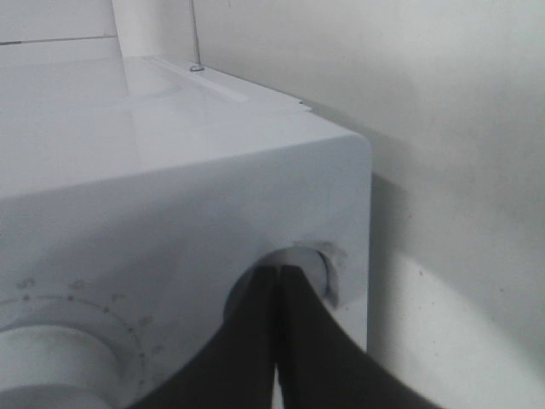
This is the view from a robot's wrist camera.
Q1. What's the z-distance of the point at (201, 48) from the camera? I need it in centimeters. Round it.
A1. 33

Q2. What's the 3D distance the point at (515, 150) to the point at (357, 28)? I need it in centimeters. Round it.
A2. 7

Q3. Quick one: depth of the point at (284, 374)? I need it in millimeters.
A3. 95

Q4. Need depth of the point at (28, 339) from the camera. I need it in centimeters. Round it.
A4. 9

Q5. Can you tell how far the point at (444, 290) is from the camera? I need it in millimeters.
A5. 126

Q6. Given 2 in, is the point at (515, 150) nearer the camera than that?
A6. No

